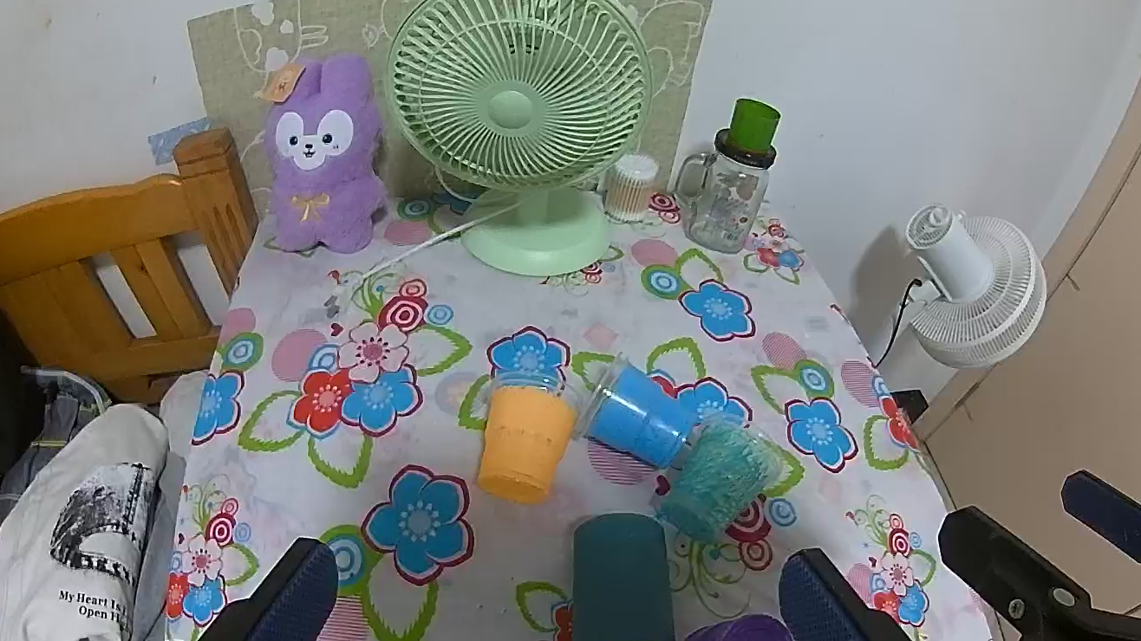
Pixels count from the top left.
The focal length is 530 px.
Suppose a depth sensor read the teal textured cup at pixel (714, 475) as exactly as far away as the white fan at pixel (975, 285), and the reading for the white fan at pixel (975, 285) was accurate. Was the reading for the teal textured cup at pixel (714, 475) too high or too low?
Answer:
Too high.
To drag the teal textured cup at pixel (714, 475) away from the orange cup at pixel (524, 443), should I pull it rightward in the picture?
Answer:
Yes.
To nest the purple plush rabbit onto the teal textured cup at pixel (714, 475), which horizontal direction must the purple plush rabbit move as the camera sees it: right or left?
Answer:
Right.
If the image were mirrored left-to-right, which side would the green desk fan at pixel (519, 120) be on relative to the purple plush rabbit, left or right?
Answer:
Left.
If each object's y is its pixel distance from the top edge of the image, which is nearer zero, the green cap at pixel (753, 126) or the blue cup at pixel (635, 417)?
Answer:
The green cap.
